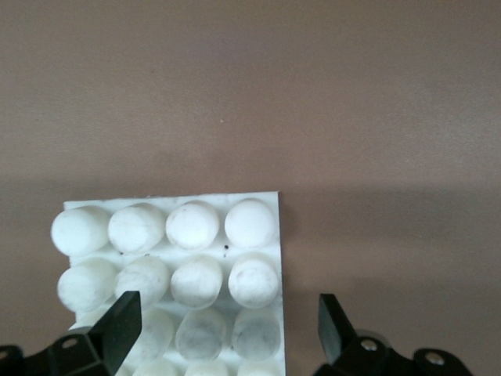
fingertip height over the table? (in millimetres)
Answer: 19 millimetres
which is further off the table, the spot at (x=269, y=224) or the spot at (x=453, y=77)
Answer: The spot at (x=269, y=224)
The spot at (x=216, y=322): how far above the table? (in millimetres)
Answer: 15 millimetres
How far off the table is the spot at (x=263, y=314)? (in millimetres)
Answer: 15 millimetres
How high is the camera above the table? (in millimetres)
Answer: 177 millimetres
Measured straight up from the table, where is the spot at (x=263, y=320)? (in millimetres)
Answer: 19 millimetres
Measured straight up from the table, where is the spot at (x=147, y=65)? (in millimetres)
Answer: 0 millimetres
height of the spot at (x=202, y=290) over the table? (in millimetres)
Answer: 20 millimetres
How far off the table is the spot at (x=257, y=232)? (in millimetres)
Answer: 22 millimetres
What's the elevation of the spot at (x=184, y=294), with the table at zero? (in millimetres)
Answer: 20 millimetres
